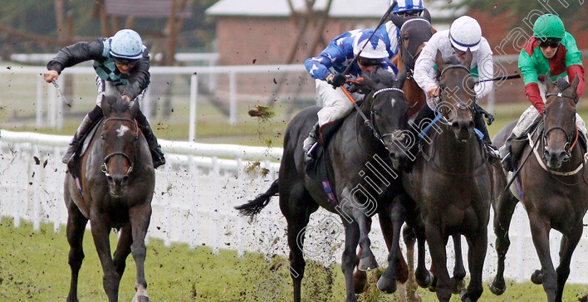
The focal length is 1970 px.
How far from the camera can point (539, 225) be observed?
46.8 ft

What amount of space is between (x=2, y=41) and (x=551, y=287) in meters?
46.8

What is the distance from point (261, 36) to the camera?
6202 cm

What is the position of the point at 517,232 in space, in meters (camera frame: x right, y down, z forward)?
(2.01, 0.74, 17.72)

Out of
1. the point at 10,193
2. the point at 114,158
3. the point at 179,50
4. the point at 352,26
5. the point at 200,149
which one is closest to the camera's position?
the point at 114,158

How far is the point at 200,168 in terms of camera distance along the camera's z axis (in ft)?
81.7

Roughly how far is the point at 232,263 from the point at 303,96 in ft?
93.5

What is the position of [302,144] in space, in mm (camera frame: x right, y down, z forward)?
(69, -49, 15571)

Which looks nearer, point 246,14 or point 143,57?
point 143,57

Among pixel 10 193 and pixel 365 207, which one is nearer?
pixel 365 207

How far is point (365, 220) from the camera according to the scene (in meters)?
13.7

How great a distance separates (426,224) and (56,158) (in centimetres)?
1092

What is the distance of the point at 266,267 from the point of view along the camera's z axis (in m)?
18.2

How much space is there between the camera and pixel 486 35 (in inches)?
2031

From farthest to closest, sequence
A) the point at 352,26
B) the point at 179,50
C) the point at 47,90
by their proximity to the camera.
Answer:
the point at 179,50 > the point at 352,26 > the point at 47,90

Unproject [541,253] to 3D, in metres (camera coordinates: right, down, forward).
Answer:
(1.78, 0.74, 14.16)

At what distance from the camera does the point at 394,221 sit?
539 inches

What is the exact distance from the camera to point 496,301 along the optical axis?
16.7m

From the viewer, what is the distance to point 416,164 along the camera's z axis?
13.5 m

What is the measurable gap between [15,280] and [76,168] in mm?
3694

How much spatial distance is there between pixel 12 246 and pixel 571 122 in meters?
8.86

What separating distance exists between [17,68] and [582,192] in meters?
30.0

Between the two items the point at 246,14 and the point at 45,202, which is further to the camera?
the point at 246,14
